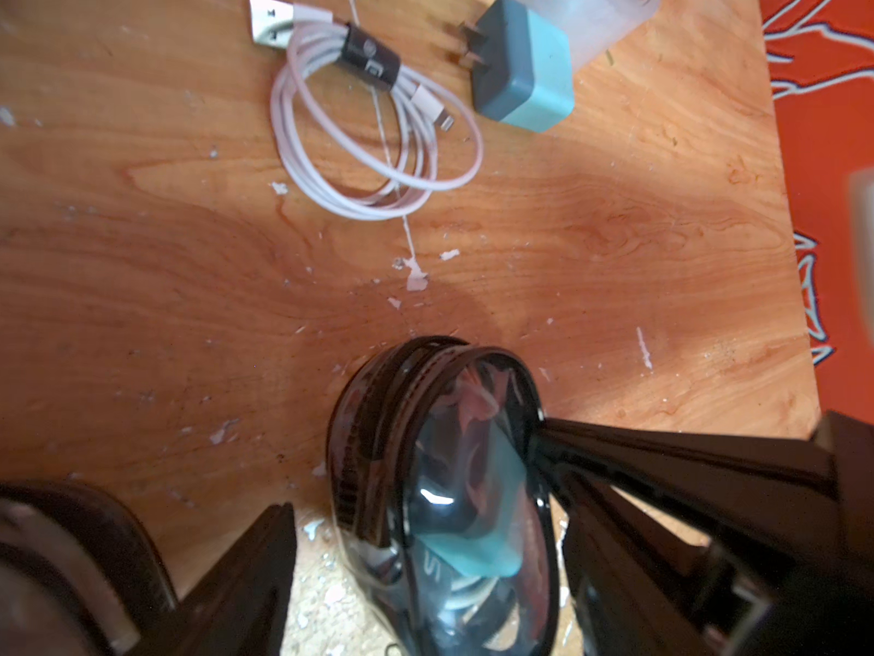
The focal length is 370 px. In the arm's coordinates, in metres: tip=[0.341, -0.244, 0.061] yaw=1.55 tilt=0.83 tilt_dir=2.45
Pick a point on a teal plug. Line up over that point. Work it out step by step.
Teal plug: at (522, 68)
Where the gripper would land: (432, 523)
Error right in the picture ≈ 0.056 m
Error up in the picture ≈ 0.159 m
Picture right, in the arm's axes = (cos(yaw), sin(yaw)) = (cos(1.55), sin(1.55)) = (0.021, 1.000)
Picture up, in the arm's axes = (-sin(yaw), cos(yaw)) = (-1.000, 0.021)
Move = error right × picture right + error up × picture up = 0.056 × (0.021, 1.000) + 0.159 × (-1.000, 0.021) = (-0.158, 0.059) m
Goal = tip + move = (0.341, -0.244) + (-0.158, 0.059) = (0.183, -0.185) m
Distance to move = √((-0.158)² + 0.059²) = 0.169 m
Lined up to begin with (within 0.02 m)? 0.169 ≥ 0.02, so no
